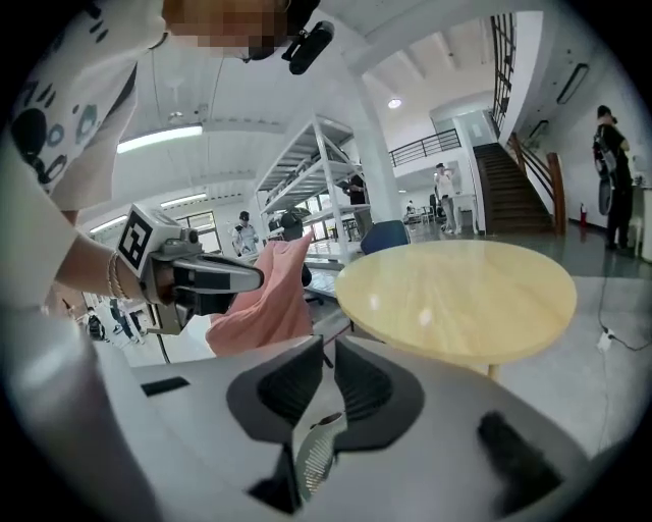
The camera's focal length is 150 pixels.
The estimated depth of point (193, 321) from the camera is 2066 millimetres.
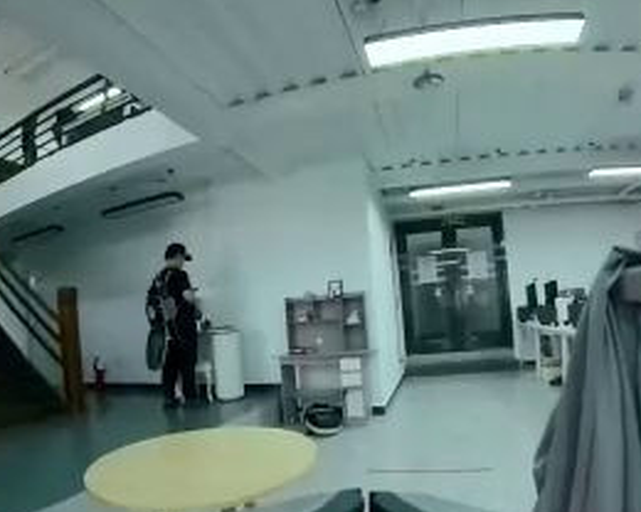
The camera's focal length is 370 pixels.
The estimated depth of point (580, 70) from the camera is 2436 millimetres.
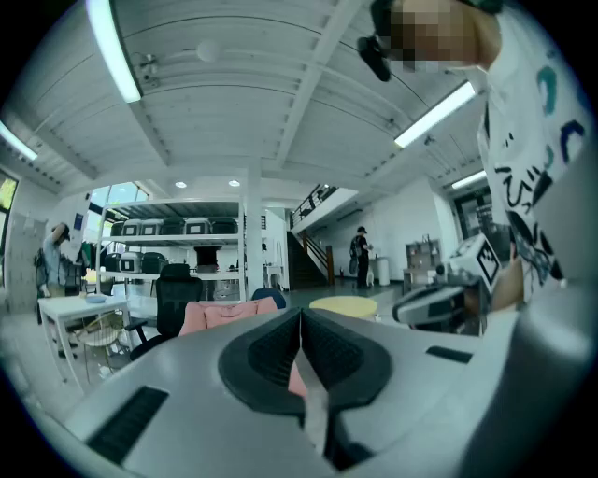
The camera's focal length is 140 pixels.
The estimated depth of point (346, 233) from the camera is 5495 millimetres.
